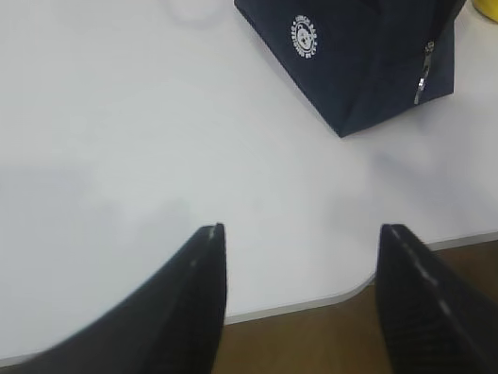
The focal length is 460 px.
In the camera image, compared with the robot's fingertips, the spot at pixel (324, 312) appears lower.
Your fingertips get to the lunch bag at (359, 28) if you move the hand 3.4 cm right, 3.7 cm up and 17.7 cm forward.
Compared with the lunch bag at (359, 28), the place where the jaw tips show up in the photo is lower.
